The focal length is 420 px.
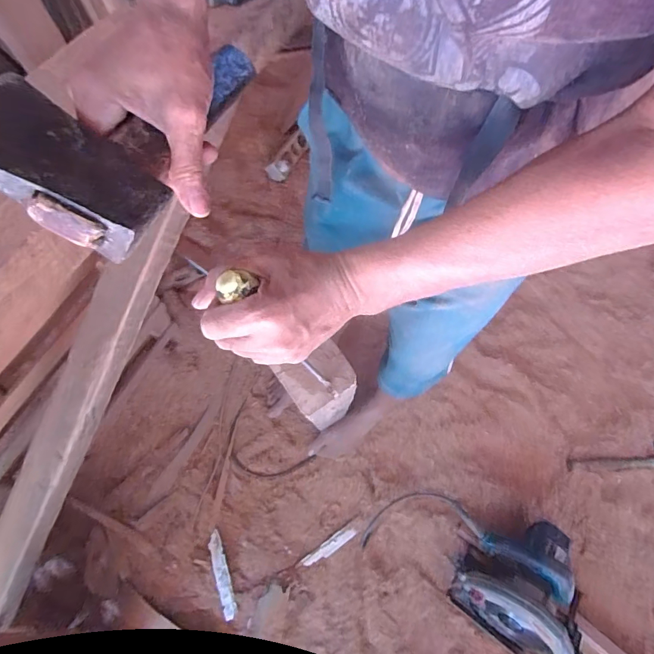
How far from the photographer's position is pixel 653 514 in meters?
0.91

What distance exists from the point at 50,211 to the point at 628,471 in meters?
1.16

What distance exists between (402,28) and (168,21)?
0.476ft

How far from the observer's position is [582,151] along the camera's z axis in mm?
251

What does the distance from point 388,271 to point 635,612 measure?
94.8cm

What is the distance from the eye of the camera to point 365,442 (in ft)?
3.31

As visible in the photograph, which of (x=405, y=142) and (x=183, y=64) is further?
(x=405, y=142)

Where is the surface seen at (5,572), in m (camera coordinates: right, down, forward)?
(-0.447, 0.340, 0.585)

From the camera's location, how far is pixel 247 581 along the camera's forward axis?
82.4 cm

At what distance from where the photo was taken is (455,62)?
259mm

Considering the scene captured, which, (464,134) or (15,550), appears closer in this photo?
(464,134)

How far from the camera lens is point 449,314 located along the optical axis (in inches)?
21.46

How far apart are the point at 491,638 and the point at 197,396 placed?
30.16 inches

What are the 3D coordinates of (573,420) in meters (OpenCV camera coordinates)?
(0.586, 0.222, 1.004)

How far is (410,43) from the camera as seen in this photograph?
10.09 inches

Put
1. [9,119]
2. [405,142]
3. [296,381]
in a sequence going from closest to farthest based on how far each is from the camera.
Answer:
[9,119] < [405,142] < [296,381]

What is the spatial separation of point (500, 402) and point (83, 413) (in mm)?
872

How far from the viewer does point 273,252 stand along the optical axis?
1167 mm

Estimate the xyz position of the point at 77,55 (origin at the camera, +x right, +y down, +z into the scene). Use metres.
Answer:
(-0.260, -0.284, 0.441)

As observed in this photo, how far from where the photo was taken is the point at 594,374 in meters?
1.08

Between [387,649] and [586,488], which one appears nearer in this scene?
[387,649]

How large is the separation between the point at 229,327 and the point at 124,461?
2.532 ft

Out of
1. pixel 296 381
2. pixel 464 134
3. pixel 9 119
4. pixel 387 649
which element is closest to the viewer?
pixel 9 119
